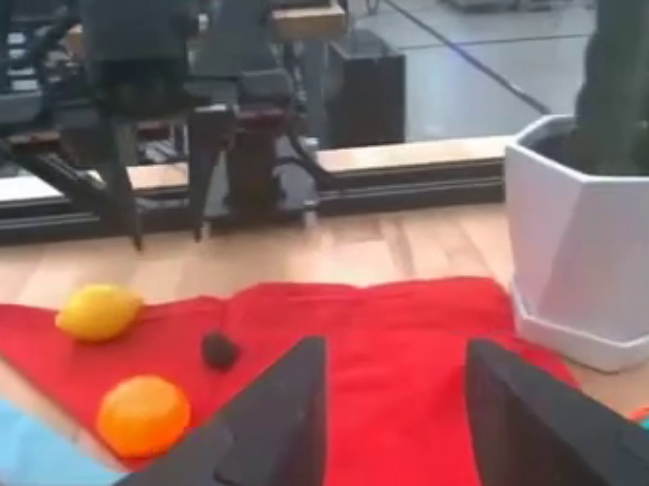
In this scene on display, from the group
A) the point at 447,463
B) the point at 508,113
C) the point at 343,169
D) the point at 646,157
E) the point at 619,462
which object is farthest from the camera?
the point at 508,113

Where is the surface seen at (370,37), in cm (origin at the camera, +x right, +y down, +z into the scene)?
(21.0, -92.4, 284.5)

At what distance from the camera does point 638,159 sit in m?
0.373

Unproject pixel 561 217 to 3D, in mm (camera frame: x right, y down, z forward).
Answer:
(143, -15, 372)

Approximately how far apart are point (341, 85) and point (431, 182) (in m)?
1.945

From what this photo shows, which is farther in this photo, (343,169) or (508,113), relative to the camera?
(508,113)

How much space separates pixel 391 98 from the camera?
8.528ft

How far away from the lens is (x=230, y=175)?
60.8 cm

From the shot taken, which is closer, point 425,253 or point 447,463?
point 447,463

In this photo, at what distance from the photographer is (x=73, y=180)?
2.001 feet

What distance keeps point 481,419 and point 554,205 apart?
308 millimetres

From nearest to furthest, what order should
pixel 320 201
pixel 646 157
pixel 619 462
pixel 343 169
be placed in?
1. pixel 619 462
2. pixel 646 157
3. pixel 320 201
4. pixel 343 169

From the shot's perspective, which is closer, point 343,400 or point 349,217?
point 343,400

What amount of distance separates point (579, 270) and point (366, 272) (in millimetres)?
196

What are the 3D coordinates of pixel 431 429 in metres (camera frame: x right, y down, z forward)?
(0.065, 0.112, 0.367)

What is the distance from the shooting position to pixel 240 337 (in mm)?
457

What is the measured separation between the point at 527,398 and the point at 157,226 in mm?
585

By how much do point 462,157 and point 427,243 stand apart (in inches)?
7.45

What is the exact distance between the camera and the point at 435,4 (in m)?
5.361

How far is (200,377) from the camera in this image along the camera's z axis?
16.75 inches

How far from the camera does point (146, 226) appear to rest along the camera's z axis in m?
0.629

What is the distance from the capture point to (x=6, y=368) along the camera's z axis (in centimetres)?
45.2

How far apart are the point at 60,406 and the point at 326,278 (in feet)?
0.759
